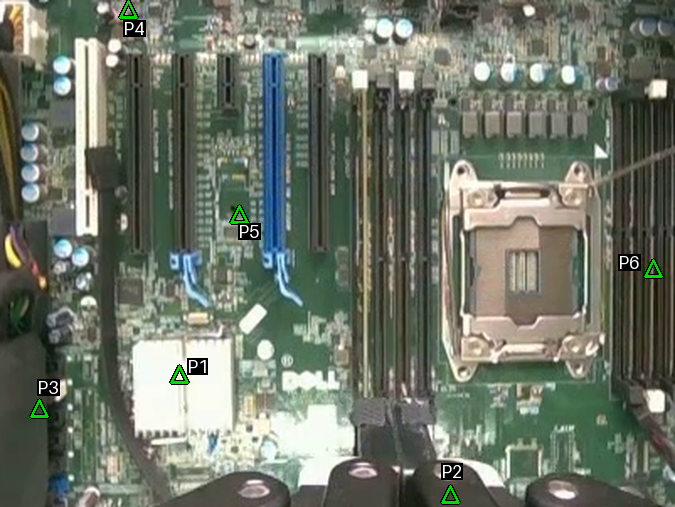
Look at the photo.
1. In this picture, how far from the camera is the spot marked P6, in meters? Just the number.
0.315
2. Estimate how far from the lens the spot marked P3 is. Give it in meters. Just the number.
0.281
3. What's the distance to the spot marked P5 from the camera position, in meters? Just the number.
0.308
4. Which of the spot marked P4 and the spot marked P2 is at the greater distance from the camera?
spot marked P4
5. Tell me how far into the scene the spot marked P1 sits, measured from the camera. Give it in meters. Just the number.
0.306
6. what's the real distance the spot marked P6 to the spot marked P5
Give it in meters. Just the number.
0.199
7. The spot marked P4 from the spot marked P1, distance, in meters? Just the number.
0.169
